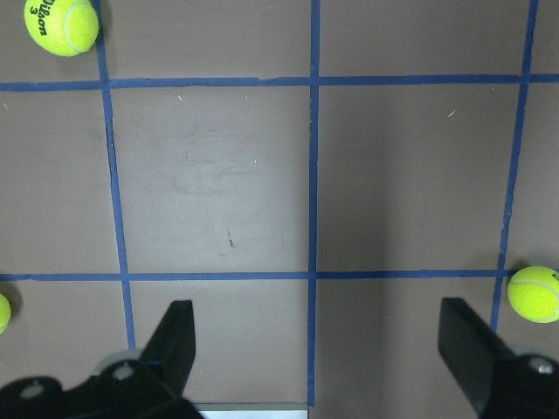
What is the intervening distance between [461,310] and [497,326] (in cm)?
48.0

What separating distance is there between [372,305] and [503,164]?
0.24 metres

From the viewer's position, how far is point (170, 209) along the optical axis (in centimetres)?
50.1

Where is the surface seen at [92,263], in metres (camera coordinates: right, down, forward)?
(-0.247, 0.070, 0.517)

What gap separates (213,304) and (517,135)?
16.76 inches

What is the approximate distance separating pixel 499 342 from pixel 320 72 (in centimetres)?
39.9

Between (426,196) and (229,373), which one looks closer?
(426,196)

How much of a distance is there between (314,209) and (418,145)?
0.14m

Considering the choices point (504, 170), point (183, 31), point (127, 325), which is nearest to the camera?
point (183, 31)

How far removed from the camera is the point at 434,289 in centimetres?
52.6

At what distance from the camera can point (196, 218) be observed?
503 millimetres

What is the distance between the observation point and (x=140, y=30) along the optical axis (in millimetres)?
452

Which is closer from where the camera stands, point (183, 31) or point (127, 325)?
point (183, 31)

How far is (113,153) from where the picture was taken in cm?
48.4

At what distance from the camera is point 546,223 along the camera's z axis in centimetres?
50.6

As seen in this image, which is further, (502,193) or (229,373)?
(229,373)

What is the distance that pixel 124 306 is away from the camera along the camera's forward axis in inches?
20.93

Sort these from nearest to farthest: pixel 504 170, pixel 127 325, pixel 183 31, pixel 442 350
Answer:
1. pixel 442 350
2. pixel 183 31
3. pixel 504 170
4. pixel 127 325

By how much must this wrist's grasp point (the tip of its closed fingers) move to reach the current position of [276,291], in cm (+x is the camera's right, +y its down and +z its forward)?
(-2.5, 6.9, 36.7)

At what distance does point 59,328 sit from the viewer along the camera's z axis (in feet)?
1.77

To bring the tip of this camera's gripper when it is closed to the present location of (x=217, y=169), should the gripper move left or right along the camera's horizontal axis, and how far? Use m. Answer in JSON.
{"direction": "left", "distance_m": 0.094}

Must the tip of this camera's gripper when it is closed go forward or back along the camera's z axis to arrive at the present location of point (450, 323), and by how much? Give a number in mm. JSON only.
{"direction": "back", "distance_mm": 25}

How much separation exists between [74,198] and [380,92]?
38.6cm

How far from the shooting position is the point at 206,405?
0.57 meters

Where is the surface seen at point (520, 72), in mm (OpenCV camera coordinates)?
(265, -155, 463)

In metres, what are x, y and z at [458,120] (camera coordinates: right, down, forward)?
(0.200, -0.103, 0.475)

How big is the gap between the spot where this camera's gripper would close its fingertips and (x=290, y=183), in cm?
34.1
